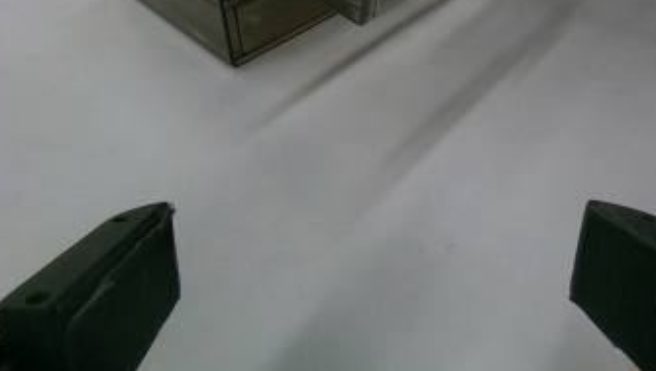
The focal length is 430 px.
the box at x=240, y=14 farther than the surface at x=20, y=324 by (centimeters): 16
